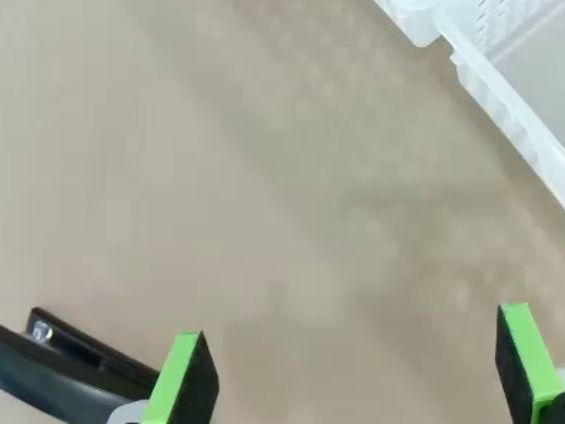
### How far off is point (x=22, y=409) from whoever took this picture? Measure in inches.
11.7

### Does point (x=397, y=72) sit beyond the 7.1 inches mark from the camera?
Yes.

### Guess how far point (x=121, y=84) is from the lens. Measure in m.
0.286

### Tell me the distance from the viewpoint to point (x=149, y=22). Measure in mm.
284

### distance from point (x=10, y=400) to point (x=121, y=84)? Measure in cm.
22.0

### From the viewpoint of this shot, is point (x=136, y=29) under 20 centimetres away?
No.

